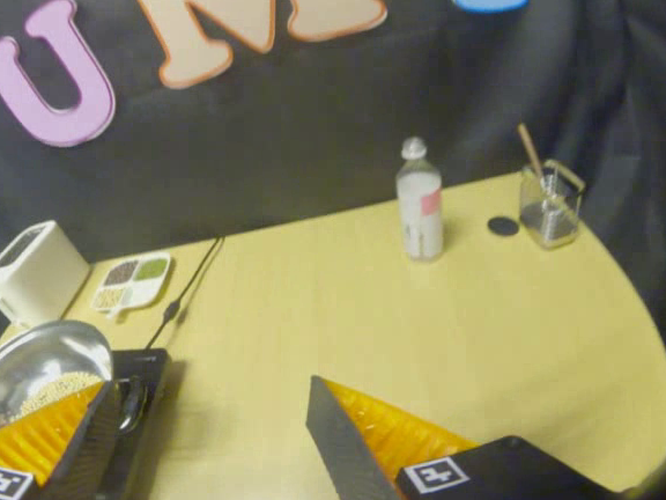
far object the cooktop vs the spot at 325,108: spot at 325,108
